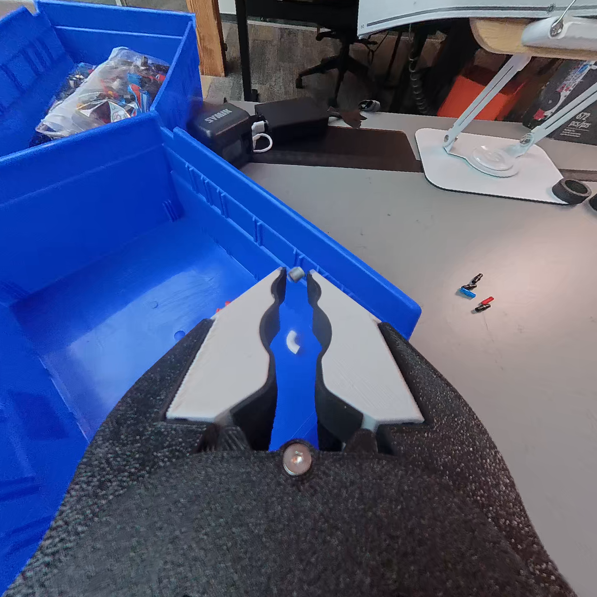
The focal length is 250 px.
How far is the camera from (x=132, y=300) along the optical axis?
9.50 inches

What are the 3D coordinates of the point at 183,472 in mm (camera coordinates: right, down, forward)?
(-23, 34, 49)

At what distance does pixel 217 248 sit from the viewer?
0.280 metres

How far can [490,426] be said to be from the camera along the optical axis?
209mm

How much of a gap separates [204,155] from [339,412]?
21.9 centimetres

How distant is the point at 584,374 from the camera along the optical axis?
239 mm

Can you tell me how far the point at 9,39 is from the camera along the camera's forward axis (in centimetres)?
30.3

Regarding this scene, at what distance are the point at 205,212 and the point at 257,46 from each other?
3148mm

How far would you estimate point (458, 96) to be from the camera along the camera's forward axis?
1771 millimetres

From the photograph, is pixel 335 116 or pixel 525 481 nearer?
pixel 525 481

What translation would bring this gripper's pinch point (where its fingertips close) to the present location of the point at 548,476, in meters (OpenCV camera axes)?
(0.194, 0.152, 0.042)

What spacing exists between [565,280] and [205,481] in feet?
1.374

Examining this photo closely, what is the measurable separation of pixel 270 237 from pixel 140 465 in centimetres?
17.3

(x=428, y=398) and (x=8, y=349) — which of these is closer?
(x=428, y=398)

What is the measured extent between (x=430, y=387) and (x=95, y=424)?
0.772ft

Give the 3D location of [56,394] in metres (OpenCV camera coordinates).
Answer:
(-0.187, 0.074, 0.193)

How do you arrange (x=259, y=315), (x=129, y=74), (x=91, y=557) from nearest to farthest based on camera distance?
(x=91, y=557) < (x=259, y=315) < (x=129, y=74)

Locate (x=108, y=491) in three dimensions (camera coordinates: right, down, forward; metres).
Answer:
(-0.038, 0.039, 0.050)

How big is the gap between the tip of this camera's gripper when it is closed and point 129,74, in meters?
0.384

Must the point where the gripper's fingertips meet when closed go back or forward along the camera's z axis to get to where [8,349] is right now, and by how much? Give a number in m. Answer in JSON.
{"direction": "forward", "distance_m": 0.035}

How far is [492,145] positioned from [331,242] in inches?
18.15

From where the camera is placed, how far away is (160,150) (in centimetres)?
24.3

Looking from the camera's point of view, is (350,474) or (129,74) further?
(129,74)

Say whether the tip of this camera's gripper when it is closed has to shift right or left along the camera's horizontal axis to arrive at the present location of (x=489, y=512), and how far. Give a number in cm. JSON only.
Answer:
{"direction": "right", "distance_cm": 3.6}

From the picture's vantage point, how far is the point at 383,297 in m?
0.154

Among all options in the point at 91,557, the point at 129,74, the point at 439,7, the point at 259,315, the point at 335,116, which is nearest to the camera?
the point at 91,557

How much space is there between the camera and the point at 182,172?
24.5 cm
